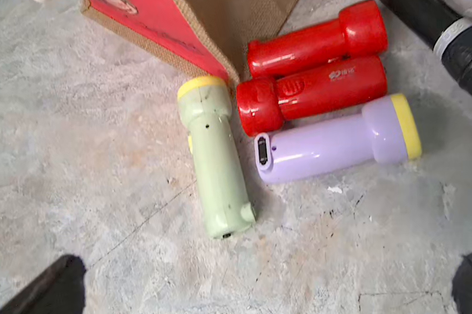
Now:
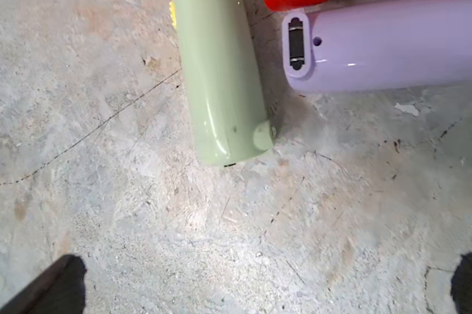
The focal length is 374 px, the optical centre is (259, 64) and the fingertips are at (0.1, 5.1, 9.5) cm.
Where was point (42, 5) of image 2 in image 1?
[98, 151]
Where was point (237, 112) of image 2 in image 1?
[231, 196]
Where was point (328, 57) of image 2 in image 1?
[280, 157]
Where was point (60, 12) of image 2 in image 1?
[110, 155]
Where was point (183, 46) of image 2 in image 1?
[196, 161]
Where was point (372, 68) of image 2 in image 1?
[306, 160]
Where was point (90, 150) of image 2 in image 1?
[127, 249]
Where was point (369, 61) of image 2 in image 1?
[304, 156]
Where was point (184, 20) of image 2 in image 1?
[197, 145]
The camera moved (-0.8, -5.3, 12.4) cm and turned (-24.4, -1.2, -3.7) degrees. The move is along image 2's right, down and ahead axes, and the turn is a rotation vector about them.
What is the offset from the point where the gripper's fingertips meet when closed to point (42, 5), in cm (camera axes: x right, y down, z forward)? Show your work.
Same point in image 1: (98, 151)
Lens distortion: small
Corrected for the turn = (98, 151) rotated by (24.4, 1.2, 3.7) degrees = (107, -21)
Parallax in x = 107 - 42 = 65 px
Pixels from centre = 107 - 259 = -152 px
Depth = (focal length · move right - pixels from centre · move ahead) / parallax = (374 · (-0.8) - (-152) · 12.4) / 65 = (-299.2 - (-1884.8)) / 65 = 1585.6 / 65 = 24.4 cm
Right of the camera ≈ -14.2 cm
Down from the camera ≈ -3.6 cm
Offset = (right, down, depth) - fingertips = (-14.2, -3.6, 24.4) - (0.1, 5.1, 9.5) = (-14.3, -8.7, 14.9) cm
Would the fingertips close on that exact spot? no
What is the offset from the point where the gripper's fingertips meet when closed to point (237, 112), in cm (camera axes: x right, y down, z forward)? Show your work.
Same point in image 1: (231, 196)
Lens distortion: small, but non-square pixels can throw off triangulation
Depth ≈ 17.1 cm
Right of the camera ≈ -1.0 cm
Down from the camera ≈ 2.0 cm
Offset = (right, down, depth) - fingertips = (-1.0, 2.0, 17.1) - (0.1, 5.1, 9.5) = (-1.1, -3.1, 7.6) cm
Would the fingertips close on that exact spot? no
